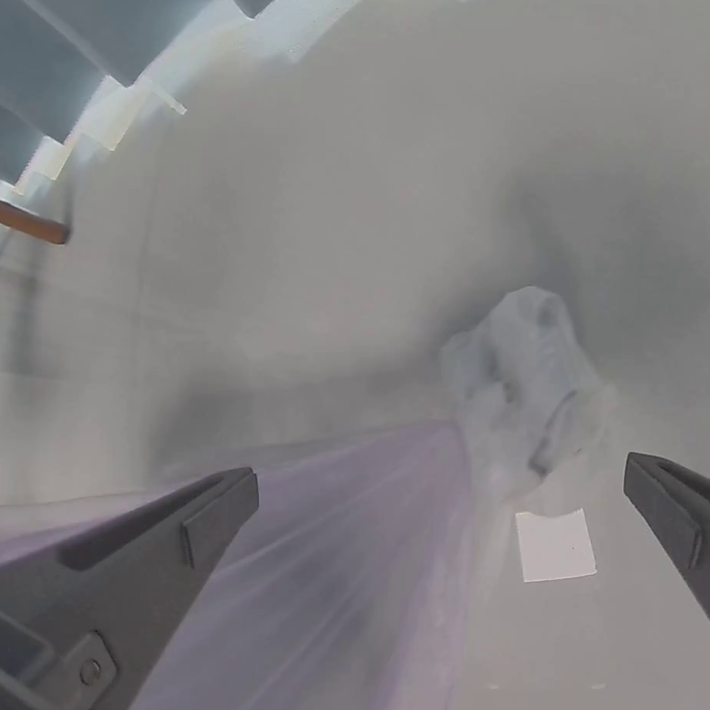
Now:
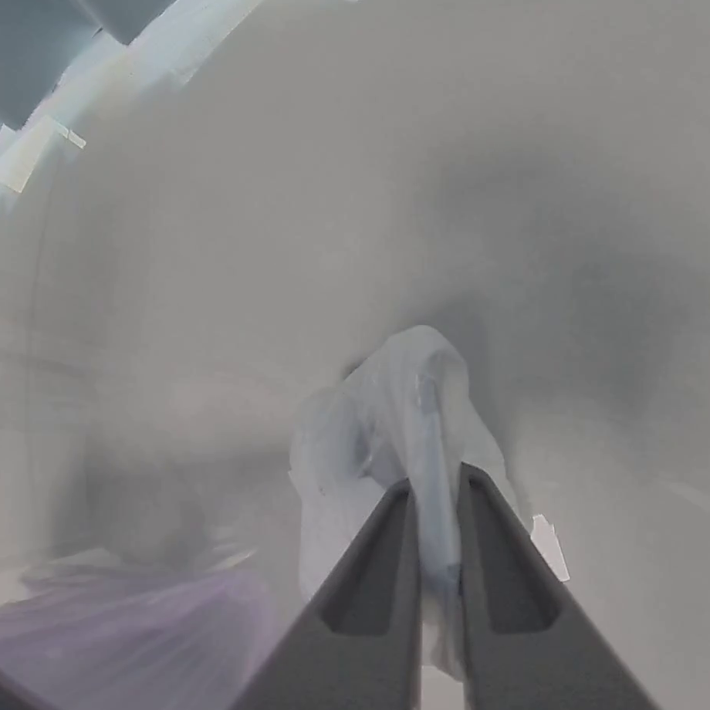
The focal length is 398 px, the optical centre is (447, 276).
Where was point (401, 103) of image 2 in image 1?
[515, 100]
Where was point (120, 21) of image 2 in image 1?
out of view
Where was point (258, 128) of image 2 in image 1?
[383, 108]
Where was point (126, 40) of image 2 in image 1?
[251, 13]
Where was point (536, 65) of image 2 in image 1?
[629, 80]
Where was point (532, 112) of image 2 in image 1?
[625, 119]
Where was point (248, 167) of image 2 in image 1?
[375, 141]
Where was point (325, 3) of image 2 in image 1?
[438, 2]
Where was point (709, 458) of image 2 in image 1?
out of view
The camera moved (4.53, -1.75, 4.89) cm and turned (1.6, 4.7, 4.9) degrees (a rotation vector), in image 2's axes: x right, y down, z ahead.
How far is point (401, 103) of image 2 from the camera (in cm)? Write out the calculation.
In image 1: (515, 100)
Lens distortion: too large to triangulate
Estimated depth ≈ 23.6 cm
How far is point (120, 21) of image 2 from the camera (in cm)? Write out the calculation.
In image 1: out of view, so can't triangulate
Estimated depth ≈ 26.6 cm
